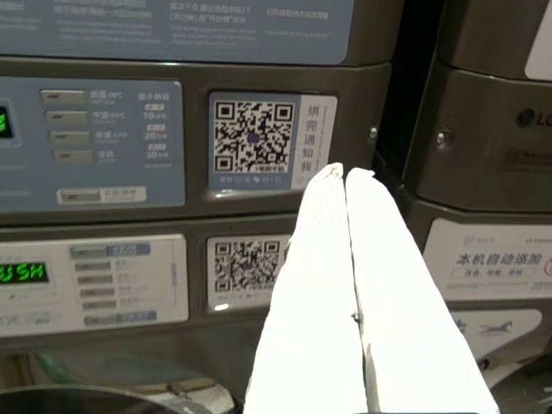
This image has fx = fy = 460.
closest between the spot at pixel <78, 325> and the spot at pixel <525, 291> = spot at pixel <78, 325>
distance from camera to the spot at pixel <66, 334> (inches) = 18
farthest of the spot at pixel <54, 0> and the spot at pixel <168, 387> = spot at pixel <168, 387>
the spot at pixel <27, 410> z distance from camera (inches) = 21
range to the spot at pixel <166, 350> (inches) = 20
